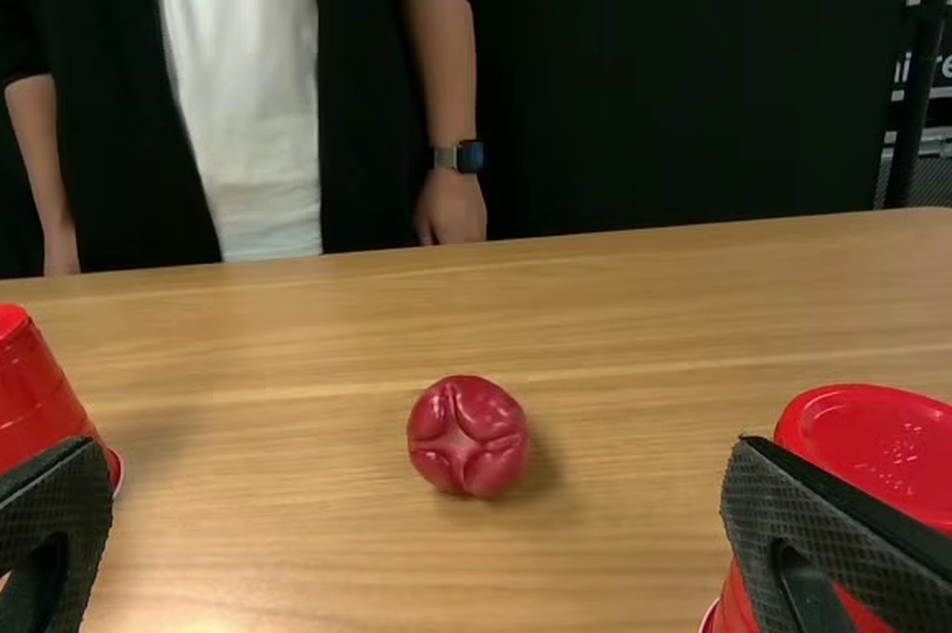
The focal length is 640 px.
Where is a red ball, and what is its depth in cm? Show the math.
Location: (469, 437)
Edges: (468, 376), (468, 497)
Size in the image = 497 - 376 = 121 px
True size ≈ 6.0 cm
Distance = focal length · true size / size in the image = 640 · 6.0 / 121 = 31.7 cm
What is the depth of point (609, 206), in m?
0.899
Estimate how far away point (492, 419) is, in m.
0.318
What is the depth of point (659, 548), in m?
0.293
